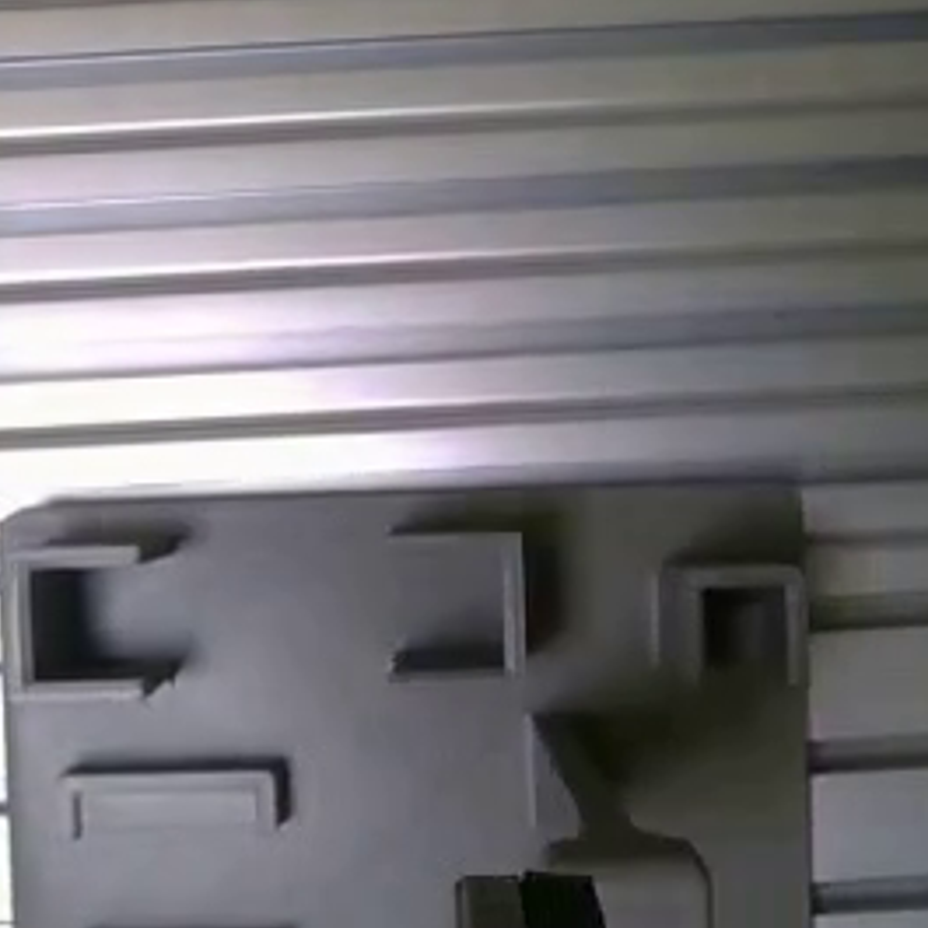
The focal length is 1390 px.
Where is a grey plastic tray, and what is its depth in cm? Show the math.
Position in the image: (344, 705)
Edges: (7, 790), (805, 768)
Size in the image = √((805 − 7)² + (790 − 768)²) = 798 px
Physical size ≈ 21.6 cm
Distance from the camera = focal length × physical size / size in the image = 1390 × 21.6 / 798 = 37.6 cm
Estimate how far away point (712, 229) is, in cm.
37.5
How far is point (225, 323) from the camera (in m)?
0.378
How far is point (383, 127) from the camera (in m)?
0.377
